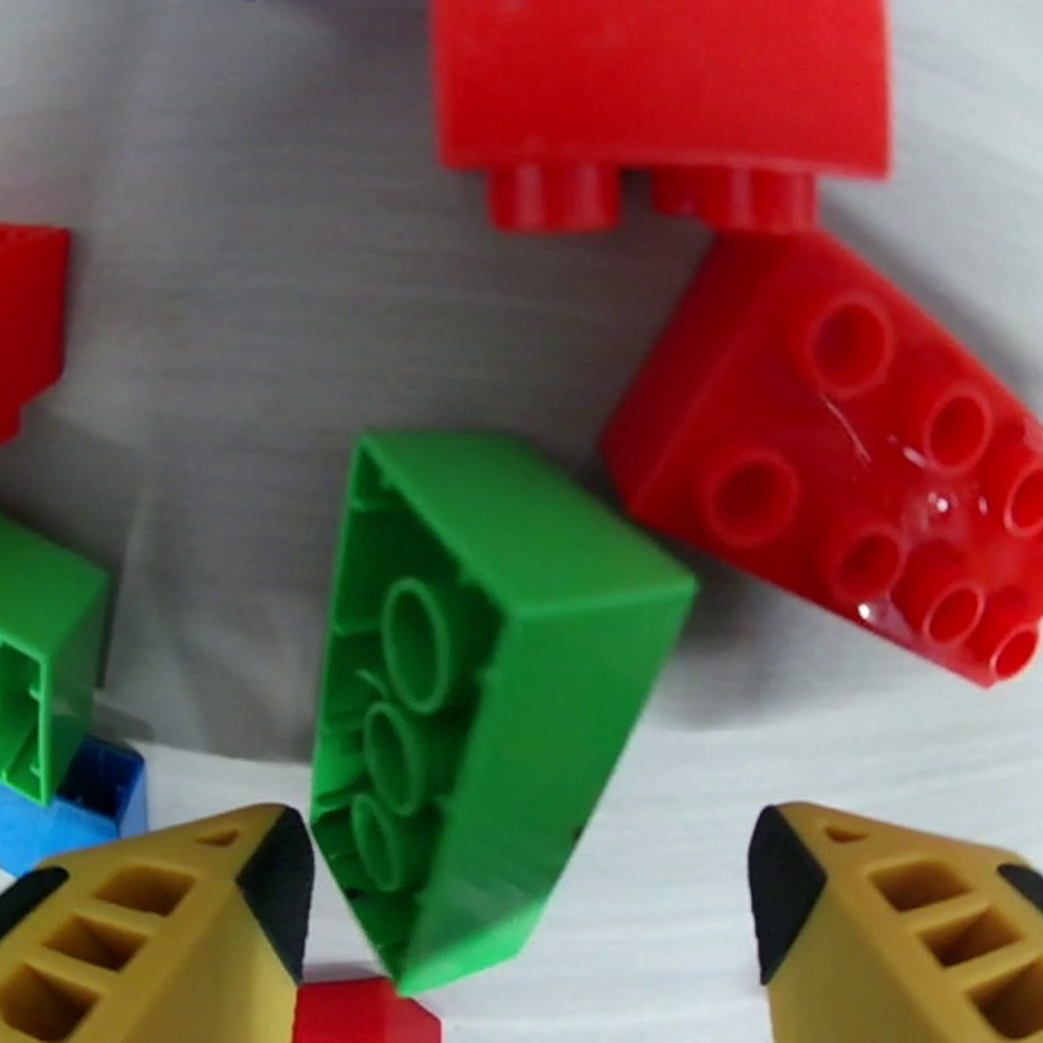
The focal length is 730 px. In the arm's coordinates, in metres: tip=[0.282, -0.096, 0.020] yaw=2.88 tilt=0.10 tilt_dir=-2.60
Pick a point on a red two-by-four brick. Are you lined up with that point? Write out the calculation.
Red two-by-four brick: pixel (807, 429)
Spot straight below the gripper: (524, 862)
Offset right in the picture ≈ 0.026 m
Offset up in the picture ≈ 0.062 m
Picture right, in the arm's axes = (cos(yaw), sin(yaw)) = (cos(2.88), sin(2.88)) = (-0.966, 0.259)
Picture up, in the arm's axes = (-sin(yaw), cos(yaw)) = (-0.259, -0.966)
Move = offset right × picture right + offset up × picture up = 0.026 × (-0.966, 0.259) + 0.062 × (-0.259, -0.966) = (-0.041, -0.053) m
Target = tip + move = (0.282, -0.096) + (-0.041, -0.053) = (0.241, -0.149) m
Length of the move = √((-0.041)² + (-0.053)²) = 0.067 m
Lined up (within 0.02 m)? 0.067 ≥ 0.02, so no
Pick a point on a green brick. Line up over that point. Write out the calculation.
Green brick: pixel (506, 621)
Spot straight below the gripper: (524, 862)
Offset right in the picture ≈ -0.004 m
Offset up in the picture ≈ 0.054 m
Picture right, in the arm's axes = (cos(yaw), sin(yaw)) = (cos(2.88), sin(2.88)) = (-0.966, 0.259)
Picture up, in the arm's axes = (-sin(yaw), cos(yaw)) = (-0.259, -0.966)
Move = offset right × picture right + offset up × picture up = -0.004 × (-0.966, 0.259) + 0.054 × (-0.259, -0.966) = (-0.010, -0.053) m
Target = tip + move = (0.282, -0.096) + (-0.010, -0.053) = (0.272, -0.149) m
Length of the move = √((-0.010)² + (-0.053)²) = 0.054 m
Lined up already (within 0.02 m)? 0.054 ≥ 0.02, so no
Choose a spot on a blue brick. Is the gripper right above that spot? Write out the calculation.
Blue brick: pixel (96, 805)
Spot straight below the gripper: (524, 862)
Offset right in the picture ≈ -0.066 m
Offset up in the picture ≈ 0.001 m
Picture right, in the arm's axes = (cos(yaw), sin(yaw)) = (cos(2.88), sin(2.88)) = (-0.966, 0.259)
Picture up, in the arm's axes = (-sin(yaw), cos(yaw)) = (-0.259, -0.966)
Move = offset right × picture right + offset up × picture up = -0.066 × (-0.966, 0.259) + 0.001 × (-0.259, -0.966) = (0.063, -0.018) m
Target = tip + move = (0.282, -0.096) + (0.063, -0.018) = (0.345, -0.114) m
Length of the move = √(0.063² + (-0.018)²) = 0.066 m
Lined up (within 0.02 m)? 0.066 ≥ 0.02, so no
